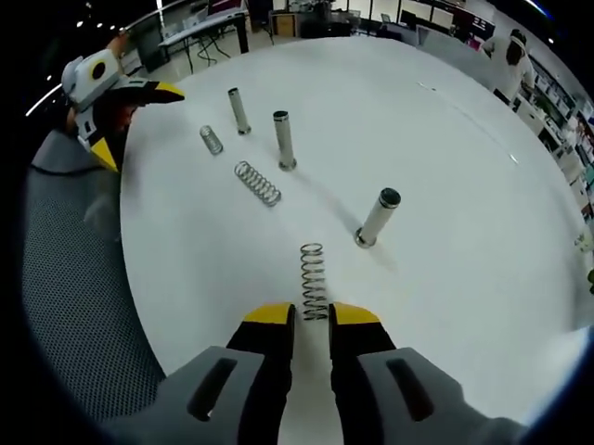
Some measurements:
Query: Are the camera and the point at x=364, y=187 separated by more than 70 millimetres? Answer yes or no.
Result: Yes.
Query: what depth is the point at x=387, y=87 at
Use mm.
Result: 273 millimetres.
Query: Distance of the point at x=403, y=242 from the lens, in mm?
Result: 140 millimetres.
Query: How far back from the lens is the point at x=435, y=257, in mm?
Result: 132 millimetres.
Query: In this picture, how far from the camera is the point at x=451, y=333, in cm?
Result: 10.1 centimetres.
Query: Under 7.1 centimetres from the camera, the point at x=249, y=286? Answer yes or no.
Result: No.
